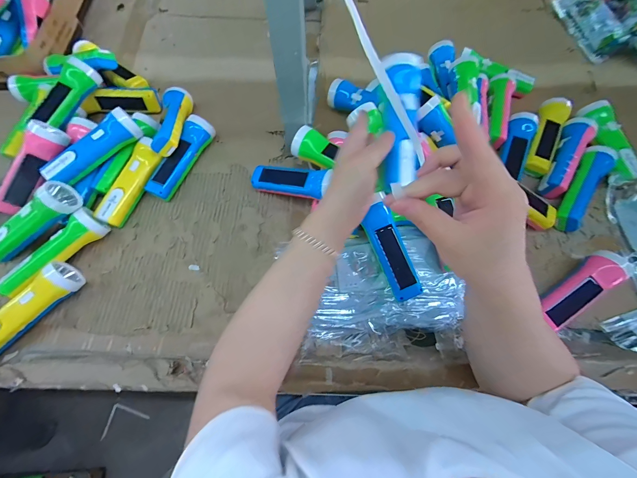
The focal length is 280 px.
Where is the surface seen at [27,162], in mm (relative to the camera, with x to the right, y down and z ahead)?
(-485, -128, 471)

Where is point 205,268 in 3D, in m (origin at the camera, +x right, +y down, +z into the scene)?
(-0.186, 0.049, 0.468)

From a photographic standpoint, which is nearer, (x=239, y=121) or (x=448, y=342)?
(x=448, y=342)

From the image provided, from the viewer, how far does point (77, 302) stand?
45.0cm

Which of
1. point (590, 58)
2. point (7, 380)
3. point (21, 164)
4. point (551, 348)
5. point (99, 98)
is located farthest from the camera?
point (590, 58)

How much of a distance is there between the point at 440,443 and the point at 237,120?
1.953 feet

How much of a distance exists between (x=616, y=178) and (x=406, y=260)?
0.412 metres

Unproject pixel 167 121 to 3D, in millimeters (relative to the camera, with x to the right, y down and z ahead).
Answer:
(-263, -205, 492)

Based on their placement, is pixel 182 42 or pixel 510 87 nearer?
pixel 510 87

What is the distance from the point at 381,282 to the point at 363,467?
25.5 cm

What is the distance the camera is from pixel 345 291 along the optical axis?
0.441 m

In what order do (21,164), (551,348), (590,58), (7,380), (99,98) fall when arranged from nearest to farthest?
(551,348), (7,380), (21,164), (99,98), (590,58)

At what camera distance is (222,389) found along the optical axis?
28.0 centimetres

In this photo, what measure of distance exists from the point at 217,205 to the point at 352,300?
28.8 centimetres

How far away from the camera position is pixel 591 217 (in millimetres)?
483

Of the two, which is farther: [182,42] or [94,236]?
[182,42]

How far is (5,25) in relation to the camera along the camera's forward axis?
1.829ft

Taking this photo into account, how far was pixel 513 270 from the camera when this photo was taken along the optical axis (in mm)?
223

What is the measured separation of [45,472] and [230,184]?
1.166 metres

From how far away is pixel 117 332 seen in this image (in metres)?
0.430

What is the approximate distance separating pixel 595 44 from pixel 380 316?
0.767 m

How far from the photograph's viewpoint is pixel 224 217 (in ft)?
1.642

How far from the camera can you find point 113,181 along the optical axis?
483 millimetres
